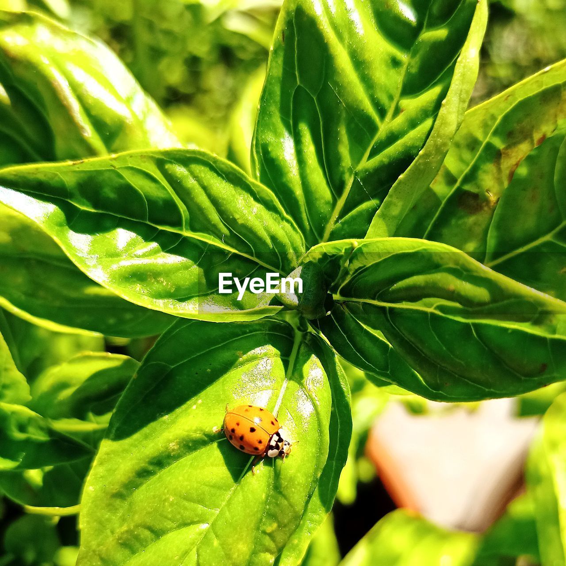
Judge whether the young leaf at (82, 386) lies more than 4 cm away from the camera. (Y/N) Y.
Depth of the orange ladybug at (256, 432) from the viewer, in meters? Around 0.078 m.
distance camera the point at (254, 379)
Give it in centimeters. Around 8.4 cm.
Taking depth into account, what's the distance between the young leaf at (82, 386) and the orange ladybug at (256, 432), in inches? Around 1.1 in.
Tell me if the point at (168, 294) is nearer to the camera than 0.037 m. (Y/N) N.
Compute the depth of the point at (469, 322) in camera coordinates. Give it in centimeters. Around 7.4 cm.
